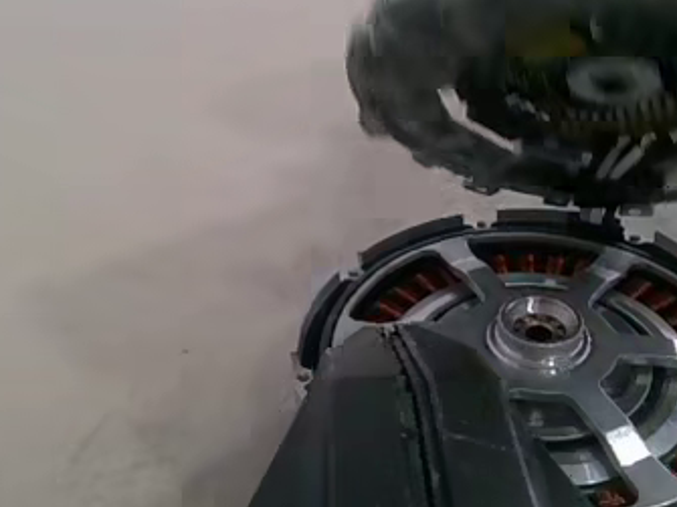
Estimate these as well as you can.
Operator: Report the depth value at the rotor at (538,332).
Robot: Estimated at 14.7 cm.
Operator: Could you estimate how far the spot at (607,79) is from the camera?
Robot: It's roughly 13.1 cm from the lens.
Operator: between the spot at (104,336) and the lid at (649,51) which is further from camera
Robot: The more distant is the spot at (104,336).
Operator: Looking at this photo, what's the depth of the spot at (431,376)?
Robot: The camera is 7.7 cm from the spot at (431,376).
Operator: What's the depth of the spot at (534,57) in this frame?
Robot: 13.0 cm or so.
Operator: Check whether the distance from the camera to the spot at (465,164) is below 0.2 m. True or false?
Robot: True
